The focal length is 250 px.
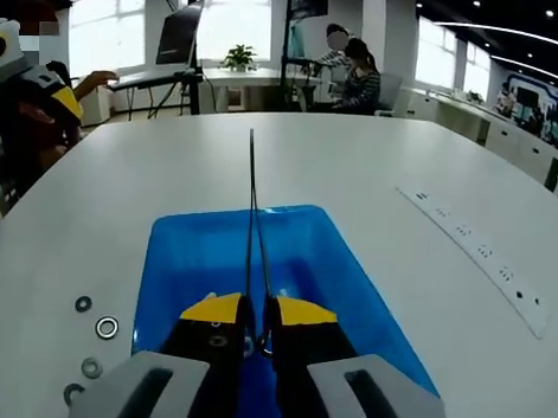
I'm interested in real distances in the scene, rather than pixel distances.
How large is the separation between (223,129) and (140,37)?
423.7 cm

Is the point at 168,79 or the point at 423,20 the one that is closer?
the point at 168,79

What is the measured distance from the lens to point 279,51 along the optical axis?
3664 millimetres

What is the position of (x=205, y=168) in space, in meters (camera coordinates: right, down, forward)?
(-0.105, -0.057, 0.344)

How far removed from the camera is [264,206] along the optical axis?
274 millimetres

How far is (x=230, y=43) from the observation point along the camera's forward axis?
339.1 centimetres

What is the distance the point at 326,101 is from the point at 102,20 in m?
4.097

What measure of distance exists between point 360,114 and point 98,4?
15.224ft

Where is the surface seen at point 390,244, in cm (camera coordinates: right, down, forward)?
(11.1, 3.7, 23.1)

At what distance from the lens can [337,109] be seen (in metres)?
1.920

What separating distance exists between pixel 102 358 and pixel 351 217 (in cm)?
26.2

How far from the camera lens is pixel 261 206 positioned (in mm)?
273

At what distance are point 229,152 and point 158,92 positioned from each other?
4.130 meters

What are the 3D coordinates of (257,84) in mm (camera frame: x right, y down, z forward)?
(-165, -1014, 1862)

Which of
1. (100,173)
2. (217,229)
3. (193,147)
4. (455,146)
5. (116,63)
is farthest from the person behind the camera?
(116,63)

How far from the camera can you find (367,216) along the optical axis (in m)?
0.271

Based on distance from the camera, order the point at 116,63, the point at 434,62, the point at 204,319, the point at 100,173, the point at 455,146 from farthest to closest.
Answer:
the point at 434,62
the point at 116,63
the point at 455,146
the point at 100,173
the point at 204,319

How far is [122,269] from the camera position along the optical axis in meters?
0.177

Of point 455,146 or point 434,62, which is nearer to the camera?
point 455,146

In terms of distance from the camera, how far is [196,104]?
838 mm

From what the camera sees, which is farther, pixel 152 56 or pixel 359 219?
pixel 152 56

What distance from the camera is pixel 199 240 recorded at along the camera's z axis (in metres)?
0.170

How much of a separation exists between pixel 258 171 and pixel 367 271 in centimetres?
20.9
